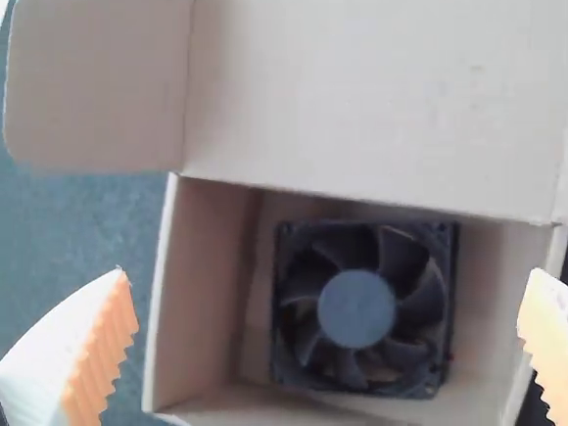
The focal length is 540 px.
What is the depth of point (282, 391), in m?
0.31
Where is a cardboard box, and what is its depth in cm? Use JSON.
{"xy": [301, 85], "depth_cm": 21.2}
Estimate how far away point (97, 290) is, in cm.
11.3
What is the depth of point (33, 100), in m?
0.18
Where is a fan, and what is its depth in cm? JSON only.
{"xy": [362, 289], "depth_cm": 25.0}
